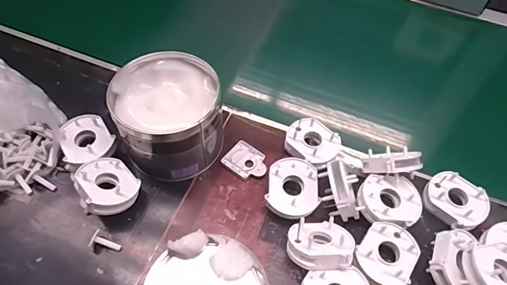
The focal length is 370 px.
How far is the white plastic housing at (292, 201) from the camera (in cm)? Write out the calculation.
Edges: (292, 157), (292, 219)
Real span ~ 7.6 cm
Span in the image = 219 - 157 = 62 px
Depth = focal length * real span / span in the image = 370 * 7.6 / 62 = 45.4 cm
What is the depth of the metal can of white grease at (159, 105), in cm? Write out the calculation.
Edges: (165, 51), (166, 181)
Real span ~ 16.6 cm
Span in the image = sqrt((166 - 165)**2 + (181 - 51)**2) = 130 px
Depth = focal length * real span / span in the image = 370 * 16.6 / 130 = 47.2 cm
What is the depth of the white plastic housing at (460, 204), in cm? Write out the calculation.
Edges: (429, 179), (486, 218)
Real span ~ 8.3 cm
Span in the image = sqrt((486 - 429)**2 + (218 - 179)**2) = 69 px
Depth = focal length * real span / span in the image = 370 * 8.3 / 69 = 44.5 cm
